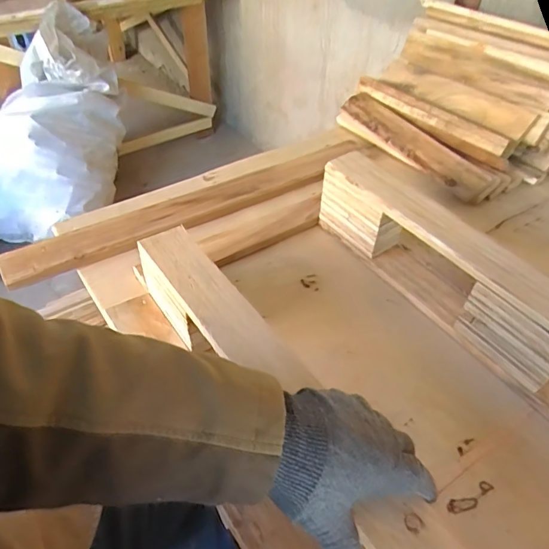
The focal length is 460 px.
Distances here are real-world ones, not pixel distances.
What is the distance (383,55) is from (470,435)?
1.113 metres

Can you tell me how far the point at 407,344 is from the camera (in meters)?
0.587

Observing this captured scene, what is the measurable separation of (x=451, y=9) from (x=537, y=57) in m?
0.216

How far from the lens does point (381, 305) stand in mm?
634

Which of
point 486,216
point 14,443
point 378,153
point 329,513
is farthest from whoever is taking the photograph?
point 378,153

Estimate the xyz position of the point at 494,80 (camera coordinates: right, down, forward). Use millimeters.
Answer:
(437, -386, 909)

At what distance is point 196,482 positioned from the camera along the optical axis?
0.985 ft

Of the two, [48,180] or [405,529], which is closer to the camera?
[405,529]

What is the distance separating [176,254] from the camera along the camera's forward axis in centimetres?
53.6

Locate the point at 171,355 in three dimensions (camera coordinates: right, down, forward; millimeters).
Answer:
(-70, 55, 311)

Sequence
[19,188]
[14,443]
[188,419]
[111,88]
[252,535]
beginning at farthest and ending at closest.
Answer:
[111,88] > [19,188] > [252,535] > [188,419] > [14,443]

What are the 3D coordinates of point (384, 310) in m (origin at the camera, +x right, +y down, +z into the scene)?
(0.151, 0.050, 0.628)

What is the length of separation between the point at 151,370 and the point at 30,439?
7.6 cm

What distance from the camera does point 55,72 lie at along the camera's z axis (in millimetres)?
1565

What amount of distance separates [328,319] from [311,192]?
27.2cm

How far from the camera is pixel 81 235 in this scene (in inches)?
26.41

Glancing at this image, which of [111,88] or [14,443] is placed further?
[111,88]

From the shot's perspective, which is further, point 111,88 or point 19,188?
point 111,88

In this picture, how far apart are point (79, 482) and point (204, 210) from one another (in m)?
0.503

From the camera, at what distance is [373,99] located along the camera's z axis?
954mm

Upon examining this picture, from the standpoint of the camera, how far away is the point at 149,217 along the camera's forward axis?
70.4 centimetres

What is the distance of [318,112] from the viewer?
1626 millimetres

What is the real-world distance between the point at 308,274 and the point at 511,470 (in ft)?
1.124
